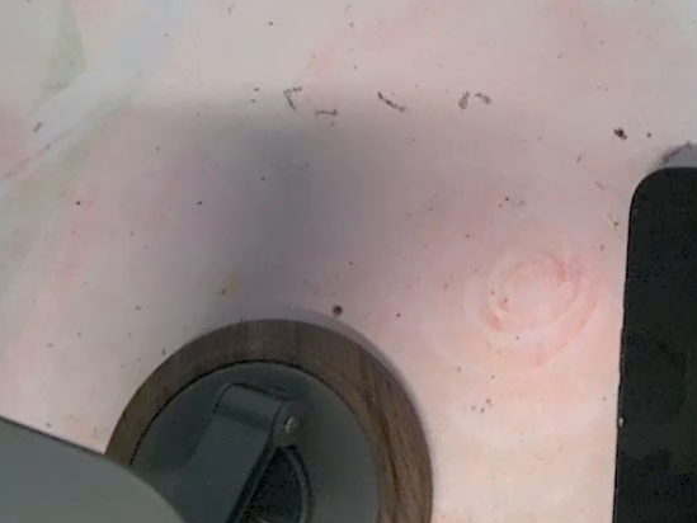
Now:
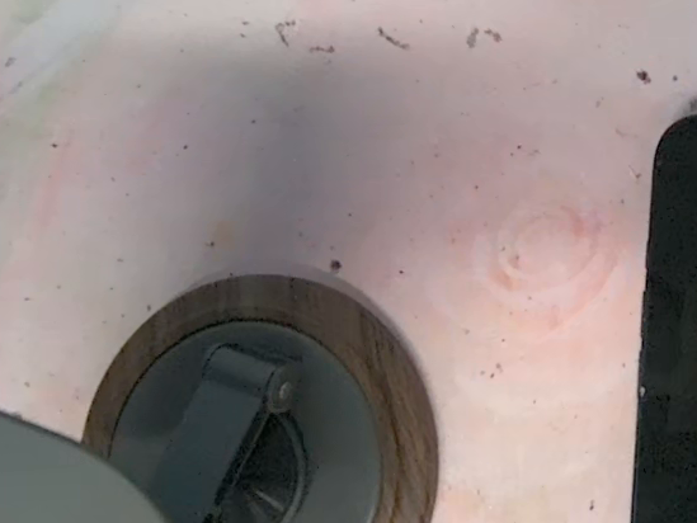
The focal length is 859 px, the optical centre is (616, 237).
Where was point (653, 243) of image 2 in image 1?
[630, 285]
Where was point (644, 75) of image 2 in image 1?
[620, 132]
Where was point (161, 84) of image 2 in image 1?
[178, 145]
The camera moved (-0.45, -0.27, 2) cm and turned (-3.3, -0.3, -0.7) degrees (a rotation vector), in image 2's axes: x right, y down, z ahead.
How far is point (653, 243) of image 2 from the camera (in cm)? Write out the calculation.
In image 1: (630, 285)
Lens distortion: small
Without the rotation = (630, 285) rotated by (3.3, 0.3, 0.7) degrees = (634, 236)
Parallax in x = 634 - 653 = -19 px
Pixels from centre = 634 - 616 = 18 px
Depth = (focal length * move right - pixels from centre * move ahead) / parallax = (859 * (-0.45) - 18 * 2) / (-19) = (-386.55 - 36) / (-19) = -422.55 / (-19) = 22.2 cm
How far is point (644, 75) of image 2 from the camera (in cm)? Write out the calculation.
In image 1: (620, 132)
Lens distortion: small, but non-square pixels can throw off triangulation
Depth by eye ~ 23.1 cm
